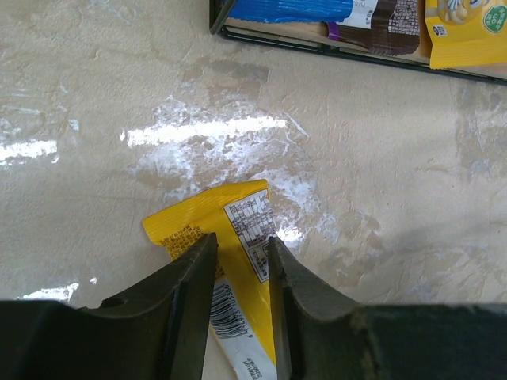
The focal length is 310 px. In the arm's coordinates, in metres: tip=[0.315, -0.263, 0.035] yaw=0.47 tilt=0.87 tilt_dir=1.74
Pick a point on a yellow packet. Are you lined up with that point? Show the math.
Yellow packet: pixel (234, 211)
Going straight down, the gripper lands at: (237, 240)
Error right in the picture ≈ -0.001 m
Error up in the picture ≈ 0.015 m
Picture right, in the arm's axes = (cos(yaw), sin(yaw)) = (cos(0.47), sin(0.47)) = (0.892, 0.453)
Picture up, in the arm's axes = (-sin(yaw), cos(yaw)) = (-0.453, 0.892)
Move = error right × picture right + error up × picture up = -0.001 × (0.892, 0.453) + 0.015 × (-0.453, 0.892) = (-0.008, 0.013) m
New position = tip + move = (0.315, -0.263) + (-0.008, 0.013) = (0.307, -0.250) m
Length of the move = √((-0.008)² + 0.013²) = 0.015 m
Lined up (within 0.02 m)? 0.015 < 0.02, so yes
